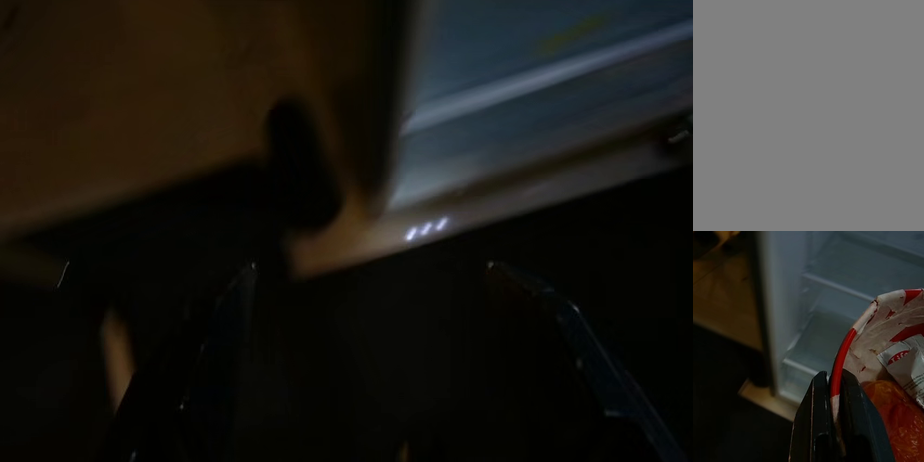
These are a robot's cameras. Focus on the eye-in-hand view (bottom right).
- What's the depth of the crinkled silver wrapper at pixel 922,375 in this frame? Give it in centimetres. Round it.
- 12 centimetres.
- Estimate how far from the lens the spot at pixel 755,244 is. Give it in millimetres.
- 251 millimetres.
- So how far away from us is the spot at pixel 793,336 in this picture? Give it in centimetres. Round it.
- 52 centimetres.
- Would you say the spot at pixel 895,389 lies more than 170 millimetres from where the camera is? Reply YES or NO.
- NO.
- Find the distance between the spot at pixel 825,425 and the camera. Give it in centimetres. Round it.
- 7 centimetres.
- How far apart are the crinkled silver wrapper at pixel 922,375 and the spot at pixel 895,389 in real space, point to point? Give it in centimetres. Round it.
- 2 centimetres.
